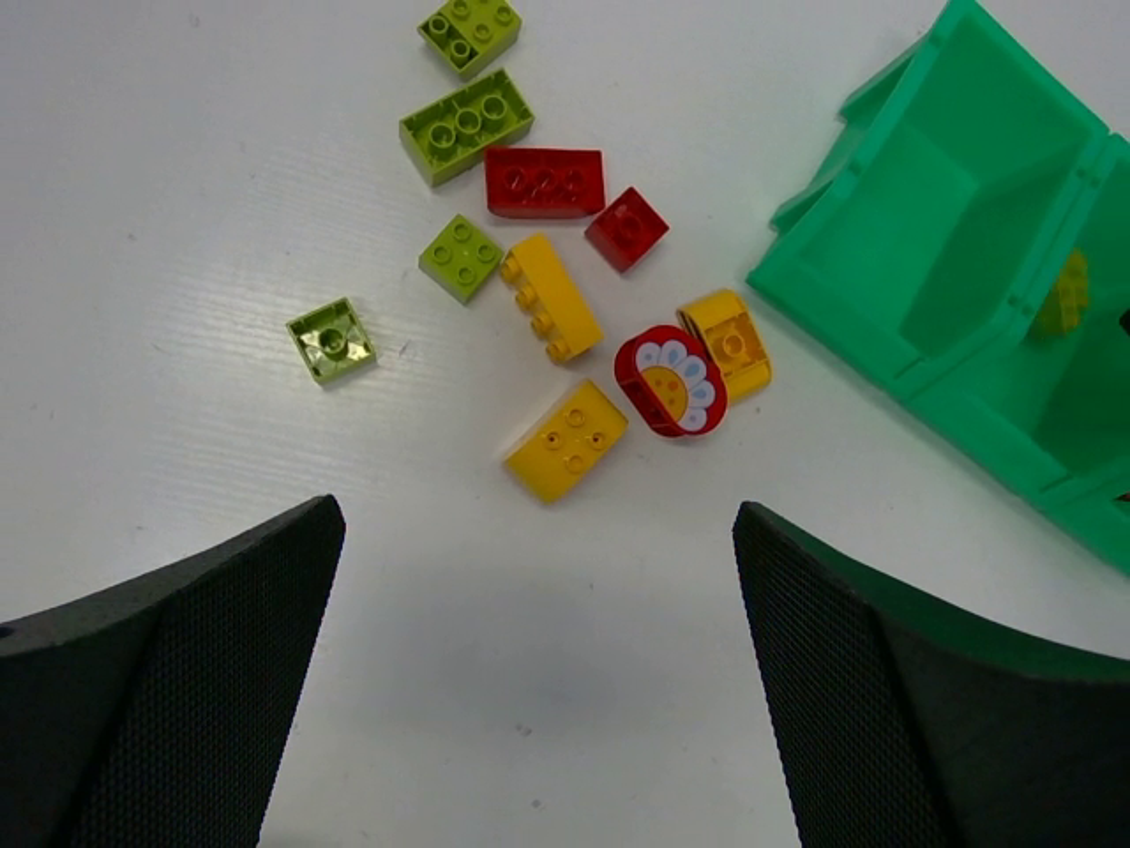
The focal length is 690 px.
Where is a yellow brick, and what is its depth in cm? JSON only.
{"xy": [551, 460], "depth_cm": 34.0}
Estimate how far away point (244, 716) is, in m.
0.106
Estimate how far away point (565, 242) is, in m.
0.384
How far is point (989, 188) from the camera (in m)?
0.438
